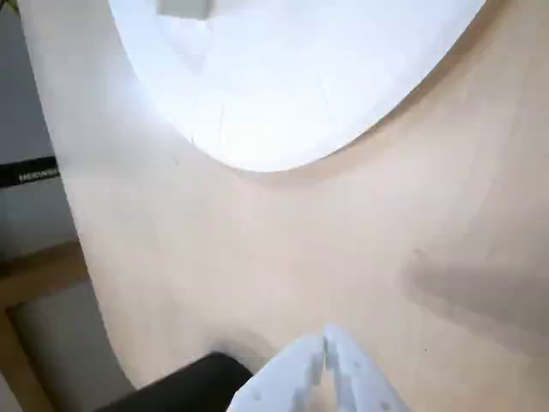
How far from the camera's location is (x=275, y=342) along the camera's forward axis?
0.742ft
